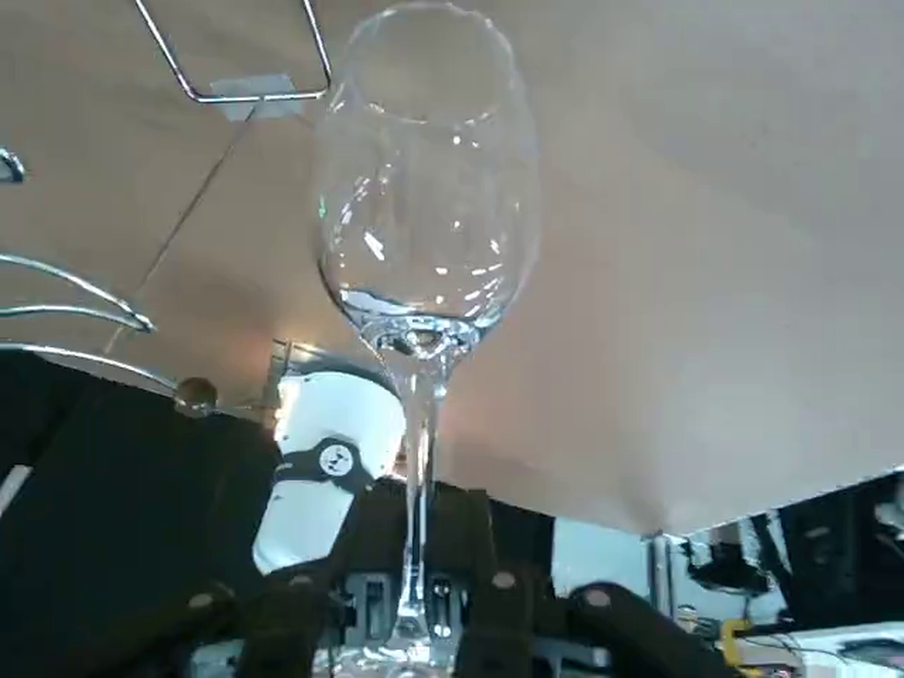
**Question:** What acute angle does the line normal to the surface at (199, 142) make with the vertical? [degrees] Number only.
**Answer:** 0

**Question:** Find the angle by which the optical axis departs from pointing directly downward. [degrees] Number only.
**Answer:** 54

